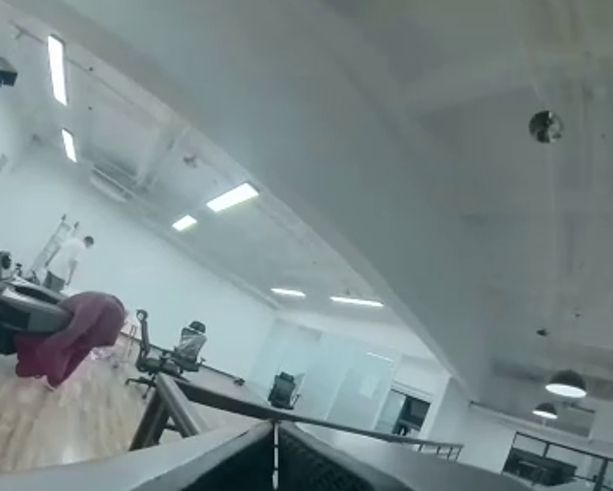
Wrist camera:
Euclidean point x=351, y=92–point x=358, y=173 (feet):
2.1
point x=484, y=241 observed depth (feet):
10.2
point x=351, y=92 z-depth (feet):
6.1
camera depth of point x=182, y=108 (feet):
3.8
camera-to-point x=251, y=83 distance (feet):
4.3
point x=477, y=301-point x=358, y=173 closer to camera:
point x=358, y=173
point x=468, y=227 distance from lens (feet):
10.1
